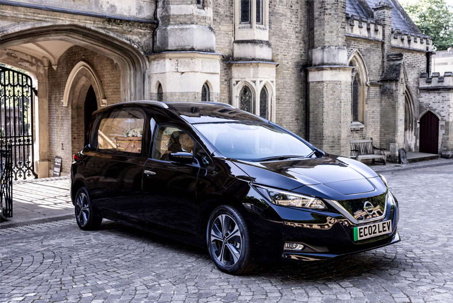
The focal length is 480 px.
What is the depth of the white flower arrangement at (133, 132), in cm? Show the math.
Edge pixels: (125, 132), (142, 132)
Physical size ≈ 22.5 cm
Size in pixels = 142 − 125 = 17 px
Distance from the camera = focal length × physical size / size in pixels = 480 × 22.5 / 17 = 635.3 cm
